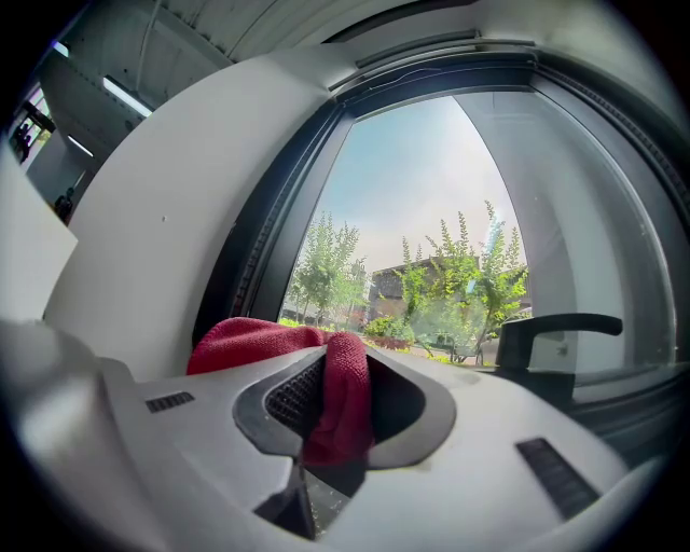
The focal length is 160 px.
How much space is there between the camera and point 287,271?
0.973ft

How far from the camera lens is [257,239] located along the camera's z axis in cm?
24.2

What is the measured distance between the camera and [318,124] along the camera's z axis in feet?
1.206

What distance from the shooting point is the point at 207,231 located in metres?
0.207

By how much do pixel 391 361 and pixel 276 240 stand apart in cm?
26.7

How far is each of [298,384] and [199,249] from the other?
0.847ft

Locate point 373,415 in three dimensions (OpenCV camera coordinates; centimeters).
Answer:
(1.5, 8.5, 7.7)

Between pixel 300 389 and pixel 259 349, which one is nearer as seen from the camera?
pixel 300 389

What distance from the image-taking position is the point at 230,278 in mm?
234

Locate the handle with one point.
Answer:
[561, 322]

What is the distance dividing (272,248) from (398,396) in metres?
0.275

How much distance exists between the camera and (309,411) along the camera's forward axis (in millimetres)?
74

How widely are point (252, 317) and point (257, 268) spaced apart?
0.261ft

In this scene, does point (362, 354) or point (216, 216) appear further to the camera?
point (216, 216)

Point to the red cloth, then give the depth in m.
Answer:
(330, 387), 0.079 m

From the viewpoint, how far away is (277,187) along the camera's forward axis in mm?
292

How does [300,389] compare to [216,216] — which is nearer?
[300,389]

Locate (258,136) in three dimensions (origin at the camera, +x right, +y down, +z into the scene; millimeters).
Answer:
(-188, -283, 256)

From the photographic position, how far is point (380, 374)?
7.9 cm
